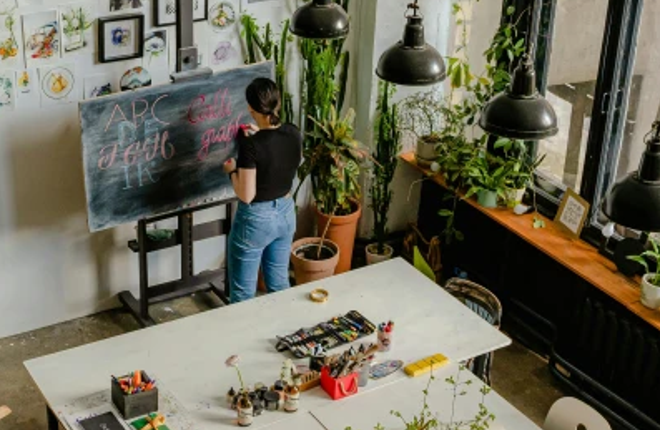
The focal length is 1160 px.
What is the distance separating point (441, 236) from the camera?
761cm

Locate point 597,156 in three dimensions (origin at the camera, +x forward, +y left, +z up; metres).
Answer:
(6.70, -1.50, 0.33)

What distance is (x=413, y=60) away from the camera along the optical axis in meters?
4.71

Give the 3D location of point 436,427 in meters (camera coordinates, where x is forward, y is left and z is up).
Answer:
(4.99, -0.44, -0.90)

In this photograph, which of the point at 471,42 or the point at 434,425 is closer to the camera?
the point at 434,425

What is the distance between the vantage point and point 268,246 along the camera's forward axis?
6.67m

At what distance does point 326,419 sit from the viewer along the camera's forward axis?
5.06m

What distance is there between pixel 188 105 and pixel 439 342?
2.16 metres

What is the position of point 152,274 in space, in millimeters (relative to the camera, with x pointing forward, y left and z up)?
(7273, 1120, -378)

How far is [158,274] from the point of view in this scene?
7.29m

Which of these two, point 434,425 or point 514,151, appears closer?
point 434,425

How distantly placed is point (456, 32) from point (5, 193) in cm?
304

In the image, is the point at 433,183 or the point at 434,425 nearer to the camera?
the point at 434,425

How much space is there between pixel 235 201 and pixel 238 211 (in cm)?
66

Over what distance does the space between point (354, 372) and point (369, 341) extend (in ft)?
1.24

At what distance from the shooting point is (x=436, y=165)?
24.6 ft

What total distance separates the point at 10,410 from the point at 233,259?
1.50 m

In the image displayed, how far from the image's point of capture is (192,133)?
680cm

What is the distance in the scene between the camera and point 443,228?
7673 mm

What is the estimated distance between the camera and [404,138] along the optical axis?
7.73 metres

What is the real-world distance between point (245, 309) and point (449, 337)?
100 centimetres
